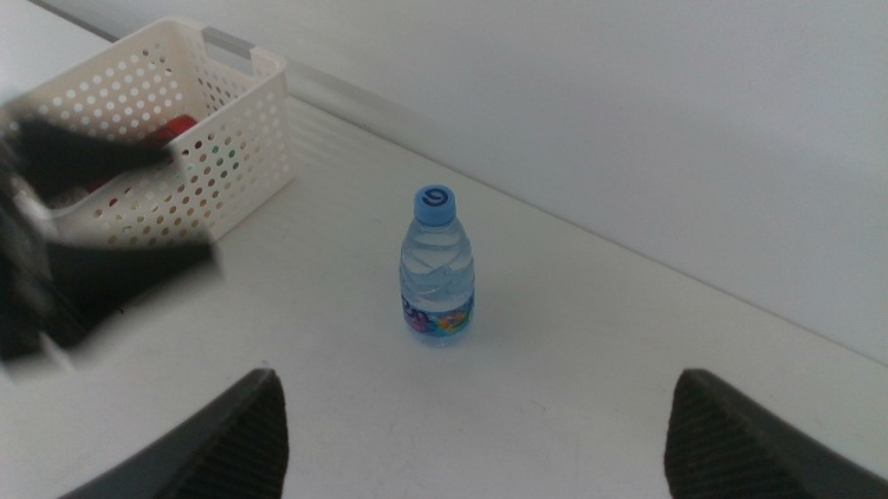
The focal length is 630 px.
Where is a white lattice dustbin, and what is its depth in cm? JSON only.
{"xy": [208, 153], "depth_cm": 58.5}
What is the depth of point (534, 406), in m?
0.55
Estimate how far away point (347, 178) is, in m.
0.73
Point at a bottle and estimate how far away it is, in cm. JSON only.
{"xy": [437, 266], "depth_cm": 49.7}
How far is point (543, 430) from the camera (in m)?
0.54
